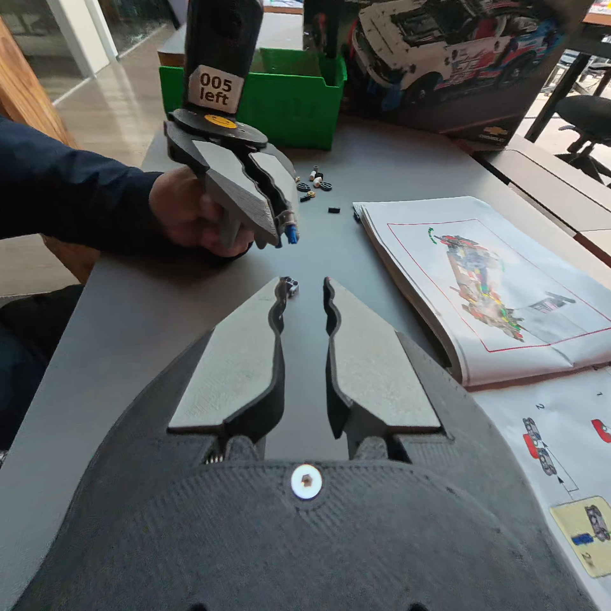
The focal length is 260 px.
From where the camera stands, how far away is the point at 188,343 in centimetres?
21.9

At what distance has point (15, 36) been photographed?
2.912 metres

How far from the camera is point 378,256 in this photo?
0.980ft

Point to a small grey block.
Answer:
(292, 286)

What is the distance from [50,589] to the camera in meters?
0.040

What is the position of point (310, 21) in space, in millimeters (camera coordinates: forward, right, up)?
(491, 9, 544)

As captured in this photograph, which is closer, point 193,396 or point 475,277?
point 193,396

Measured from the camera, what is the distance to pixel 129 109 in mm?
2603

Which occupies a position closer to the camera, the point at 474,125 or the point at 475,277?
the point at 475,277

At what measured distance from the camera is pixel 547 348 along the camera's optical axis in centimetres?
21.5

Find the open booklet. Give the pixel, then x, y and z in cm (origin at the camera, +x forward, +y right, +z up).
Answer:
(479,291), at (25.5, 17.3, 1.4)

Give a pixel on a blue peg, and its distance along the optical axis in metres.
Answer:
(291,235), 0.149 metres

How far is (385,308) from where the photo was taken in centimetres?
25.1

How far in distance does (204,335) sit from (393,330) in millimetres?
70

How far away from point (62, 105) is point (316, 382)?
4.007m

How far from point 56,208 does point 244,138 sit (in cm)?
19.5

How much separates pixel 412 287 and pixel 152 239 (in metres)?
0.267

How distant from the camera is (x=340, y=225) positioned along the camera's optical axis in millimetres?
333

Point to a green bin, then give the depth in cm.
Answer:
(298,108), 41.3 cm

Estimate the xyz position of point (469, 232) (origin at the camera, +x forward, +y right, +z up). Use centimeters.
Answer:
(32.3, 20.7, 9.2)
